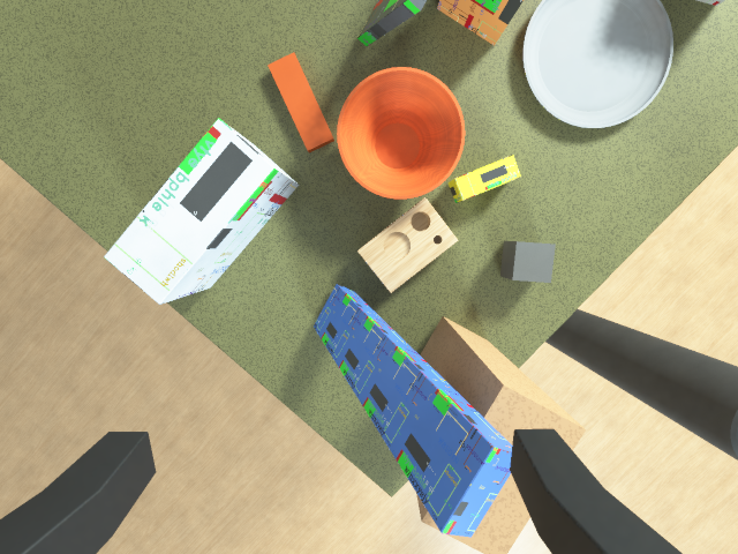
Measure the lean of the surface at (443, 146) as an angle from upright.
Approx. 34°.
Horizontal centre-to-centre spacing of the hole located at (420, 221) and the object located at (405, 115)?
Approx. 0.073 m.
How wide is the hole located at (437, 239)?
Approx. 0.008 m.
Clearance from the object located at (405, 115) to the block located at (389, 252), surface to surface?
Approx. 0.015 m.
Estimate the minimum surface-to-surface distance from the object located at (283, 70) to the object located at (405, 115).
Approx. 0.027 m.
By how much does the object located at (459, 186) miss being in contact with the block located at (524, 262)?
Approx. 0.051 m.
